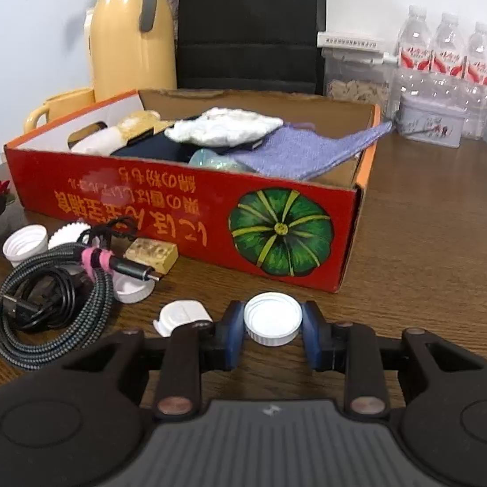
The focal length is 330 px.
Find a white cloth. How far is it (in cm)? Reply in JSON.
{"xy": [219, 127], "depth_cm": 23.9}
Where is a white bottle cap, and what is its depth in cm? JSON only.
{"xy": [25, 243], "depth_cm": 20.2}
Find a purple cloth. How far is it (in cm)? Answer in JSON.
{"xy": [283, 159], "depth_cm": 21.1}
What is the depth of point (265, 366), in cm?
15.2
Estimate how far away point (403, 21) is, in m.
0.484
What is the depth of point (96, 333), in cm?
14.9
